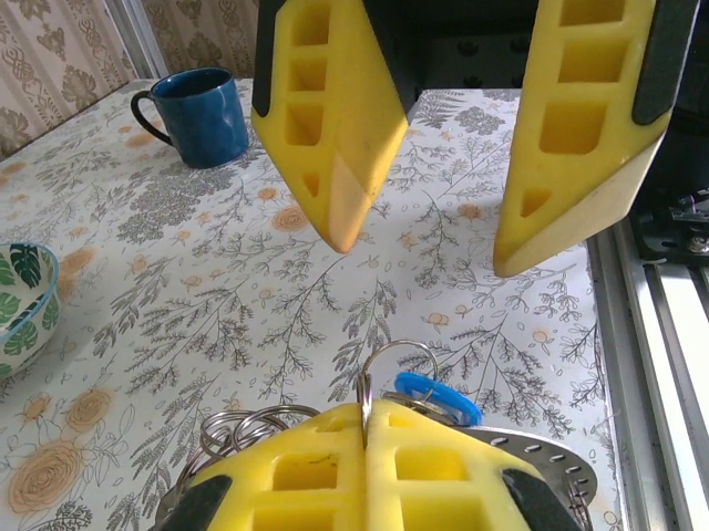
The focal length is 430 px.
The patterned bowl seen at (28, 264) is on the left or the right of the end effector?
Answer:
Left for the patterned bowl seen at (28, 264).
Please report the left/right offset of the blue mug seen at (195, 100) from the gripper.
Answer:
Roughly 0.168 metres left.
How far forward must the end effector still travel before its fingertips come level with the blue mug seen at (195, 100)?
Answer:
The blue mug seen at (195, 100): 0.394 metres.
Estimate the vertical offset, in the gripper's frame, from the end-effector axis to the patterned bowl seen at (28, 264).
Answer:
It's 0.071 metres down.
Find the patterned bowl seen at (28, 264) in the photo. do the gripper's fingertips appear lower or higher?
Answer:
The gripper's fingertips are lower in the photo.
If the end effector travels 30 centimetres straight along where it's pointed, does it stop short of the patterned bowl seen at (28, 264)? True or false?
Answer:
false
